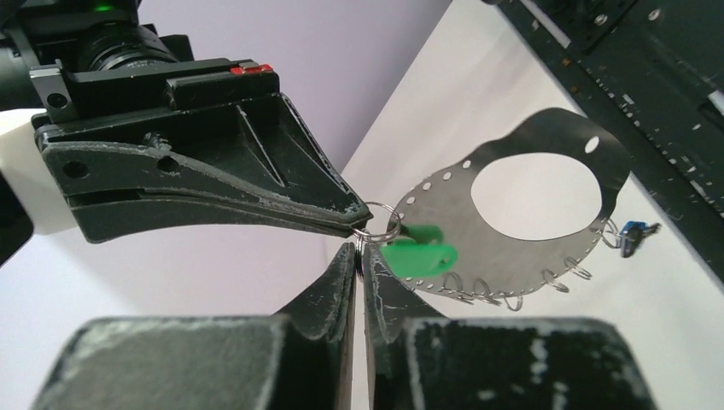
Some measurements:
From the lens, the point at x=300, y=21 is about 74.6 cm away.
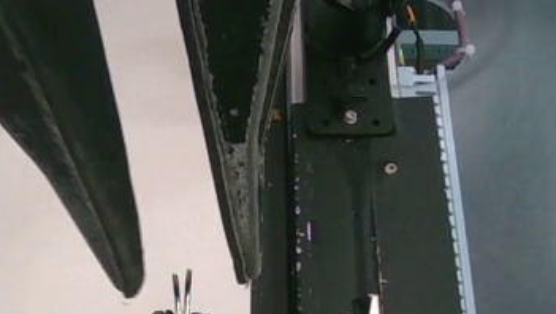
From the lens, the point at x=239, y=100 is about 11.6 cm away.
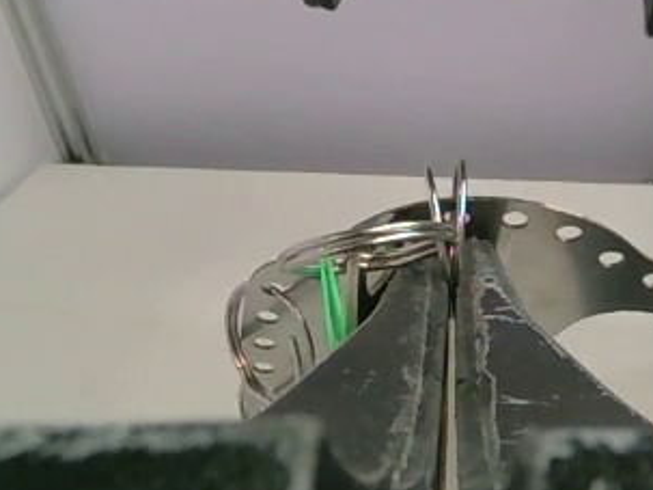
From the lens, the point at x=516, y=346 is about 9.9 cm away.
